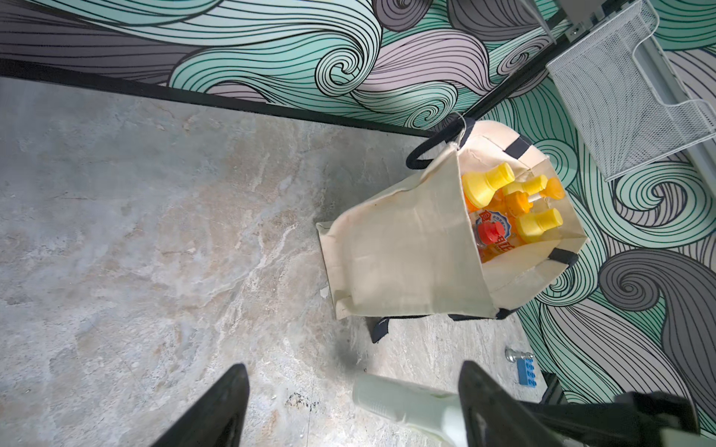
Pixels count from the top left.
Please report the distance between the lens and pixel <385, 348>. [millimeters]
423 millimetres
Looking at this photo, is pixel <381, 25> or pixel <351, 103> farther from where the picture was taken?
pixel <351, 103>
Give me the range from the camera to pixel <359, 49>. [millimeters]
457 millimetres
